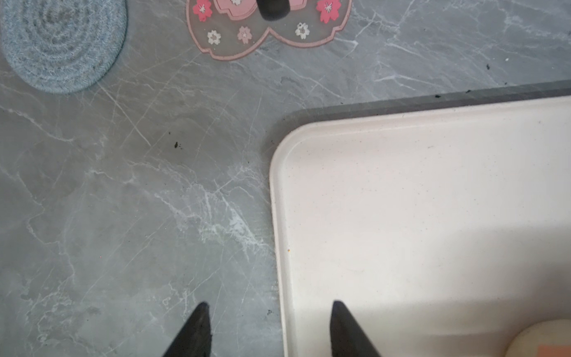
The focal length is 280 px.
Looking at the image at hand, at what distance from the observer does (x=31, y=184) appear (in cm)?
22.0

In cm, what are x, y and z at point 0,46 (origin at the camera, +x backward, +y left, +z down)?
(-20.8, 23.4, -10.1)

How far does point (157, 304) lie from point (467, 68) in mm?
283

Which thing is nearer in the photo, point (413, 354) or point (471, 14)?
point (471, 14)

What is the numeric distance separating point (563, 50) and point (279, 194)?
20.7cm

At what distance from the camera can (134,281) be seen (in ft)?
0.735

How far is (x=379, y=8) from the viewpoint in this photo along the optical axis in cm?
18.9

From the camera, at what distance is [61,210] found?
0.221 meters

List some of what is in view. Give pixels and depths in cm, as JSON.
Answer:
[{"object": "pink flower coaster", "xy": [326, 10], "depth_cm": 18.9}, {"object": "tray", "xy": [441, 196], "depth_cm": 20.0}, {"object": "grey marble worktop", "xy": [56, 196], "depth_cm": 22.0}, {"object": "knitted coaster", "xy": [62, 16], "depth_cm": 19.6}]

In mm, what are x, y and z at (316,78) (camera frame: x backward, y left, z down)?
(-197, -22, -68)

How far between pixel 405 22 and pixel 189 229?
211 millimetres

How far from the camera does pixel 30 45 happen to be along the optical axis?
0.200 meters

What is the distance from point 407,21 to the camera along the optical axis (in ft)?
0.622

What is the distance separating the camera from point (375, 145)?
0.648 ft

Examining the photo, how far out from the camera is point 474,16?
18.7 centimetres

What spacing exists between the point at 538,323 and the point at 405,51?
196 millimetres
